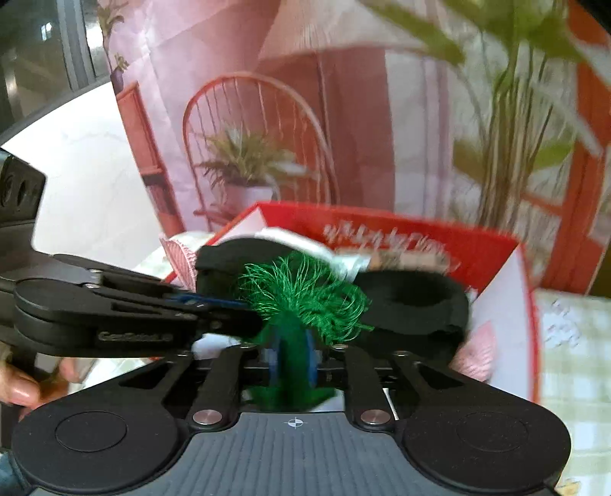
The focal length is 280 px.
Q: I need to know: is point (387, 50) nearer the camera than point (233, 183) is? Write 1 for yes and 0 for no.
A: 1
Q: Would you say point (105, 79) is behind point (200, 369), depth-wise, from the camera's view? Write 1 for yes and 0 for no.
A: 1
Q: What's the z-distance of point (486, 179) from the camera? Reply in plain English.
A: Point (486, 179) has a depth from the camera of 32.6 centimeters.
Q: For the log: distance between point (447, 78) and point (349, 130)? Reply in plain English.
A: A straight line from point (447, 78) to point (349, 130) would be 18.1 centimeters long.
Q: Find the depth of point (447, 78). Reply in plain English.
A: Along the camera's viewing axis, point (447, 78) is 27.4 centimeters out.
